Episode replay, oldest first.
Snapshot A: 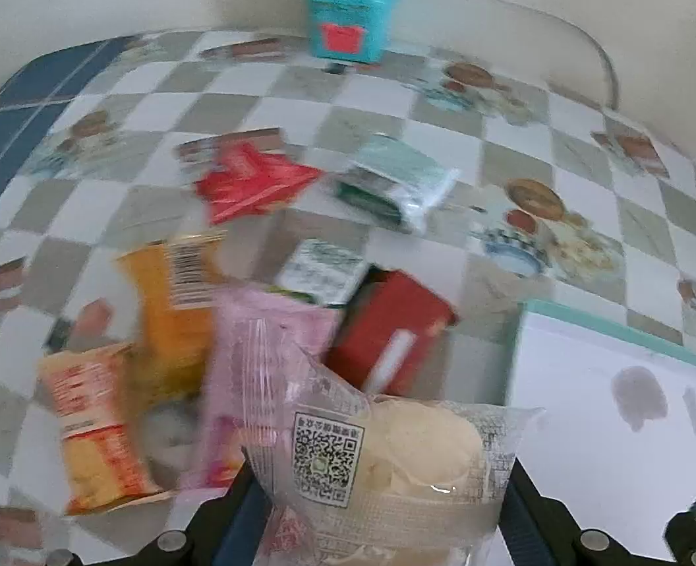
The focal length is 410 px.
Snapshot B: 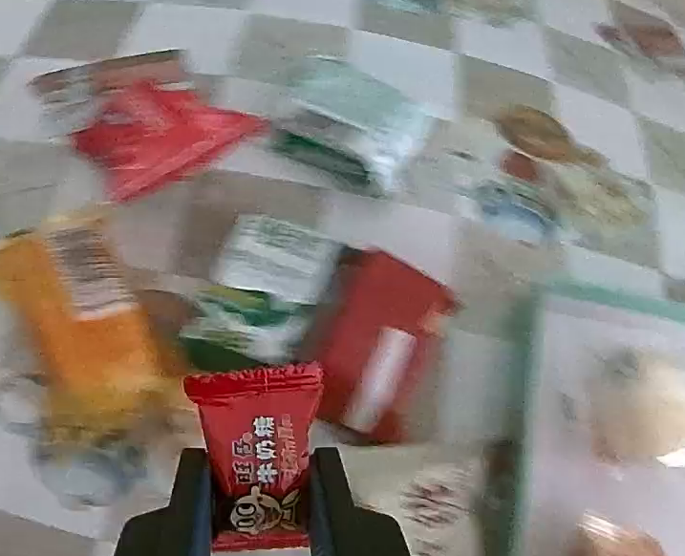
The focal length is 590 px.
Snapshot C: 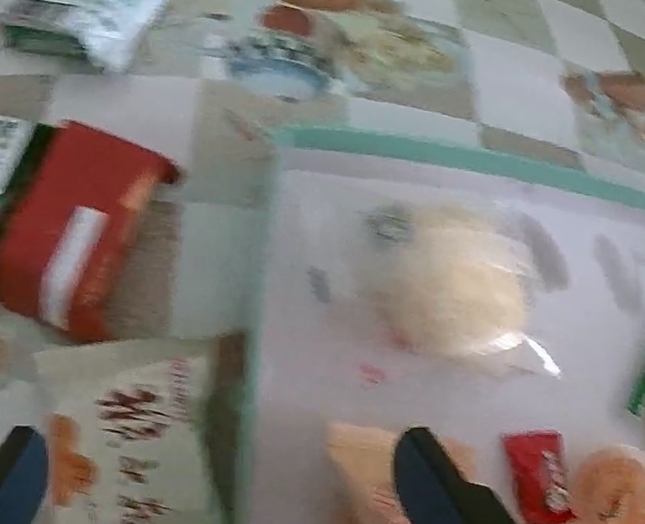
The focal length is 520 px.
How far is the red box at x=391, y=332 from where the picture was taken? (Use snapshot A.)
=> That's 21 cm.
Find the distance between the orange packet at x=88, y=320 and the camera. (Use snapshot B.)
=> 20 cm.
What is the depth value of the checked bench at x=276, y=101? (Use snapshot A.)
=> The depth is 34 cm.
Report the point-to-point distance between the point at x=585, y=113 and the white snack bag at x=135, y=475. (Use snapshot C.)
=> Around 29 cm.
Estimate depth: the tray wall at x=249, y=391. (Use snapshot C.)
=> 15 cm.
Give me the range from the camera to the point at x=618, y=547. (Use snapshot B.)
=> Roughly 20 cm.
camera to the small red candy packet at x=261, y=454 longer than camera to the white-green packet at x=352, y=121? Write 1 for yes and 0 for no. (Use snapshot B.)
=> 0
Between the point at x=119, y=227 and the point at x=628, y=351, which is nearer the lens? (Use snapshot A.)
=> That would be the point at x=628, y=351.
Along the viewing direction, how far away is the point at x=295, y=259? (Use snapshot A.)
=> Its depth is about 23 cm.
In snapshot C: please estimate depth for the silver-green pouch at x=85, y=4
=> About 19 cm from the camera.
